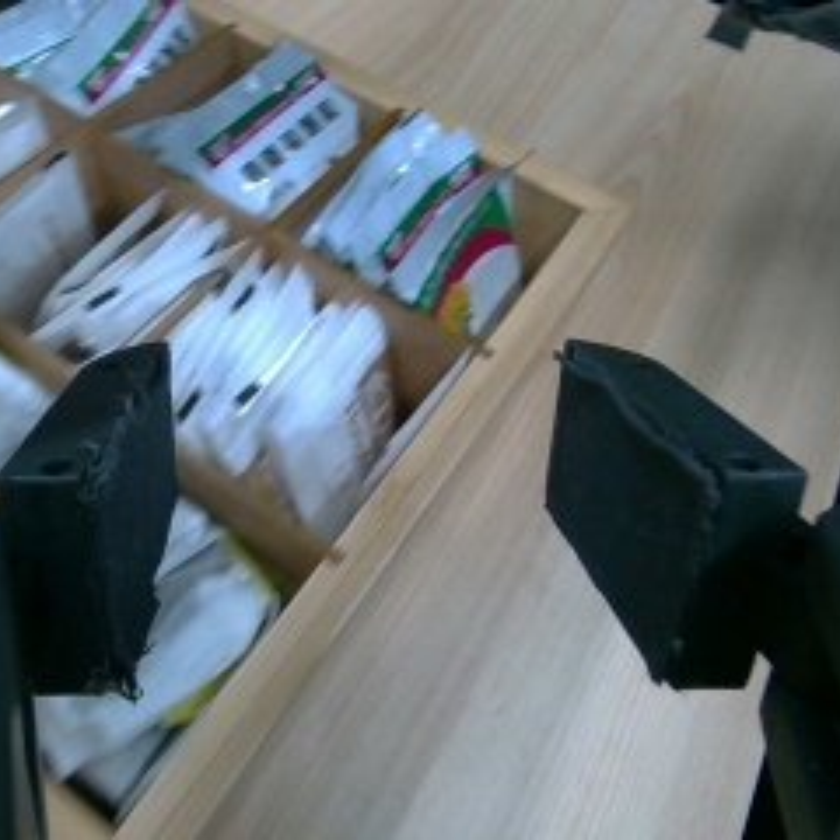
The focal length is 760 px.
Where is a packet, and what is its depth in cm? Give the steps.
Position in the image: (260, 138)
Endpoints: (219, 96), (303, 190)
Size in pixels = √((303 - 219)² + (190 - 96)²) = 126 px
Physical size ≈ 3.9 cm
Distance = focal length · physical size / size in pixels = 760 · 3.9 / 126 = 23.5 cm
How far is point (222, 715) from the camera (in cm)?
14.4
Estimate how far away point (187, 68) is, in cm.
25.6
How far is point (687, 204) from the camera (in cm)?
34.5
